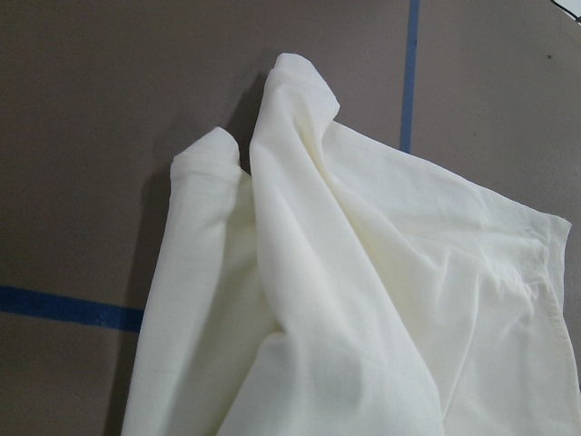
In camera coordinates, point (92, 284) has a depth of 18 centimetres.
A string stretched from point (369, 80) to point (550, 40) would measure 27 centimetres.
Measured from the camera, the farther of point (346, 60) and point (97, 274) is point (346, 60).
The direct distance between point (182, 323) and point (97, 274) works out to 4 centimetres.
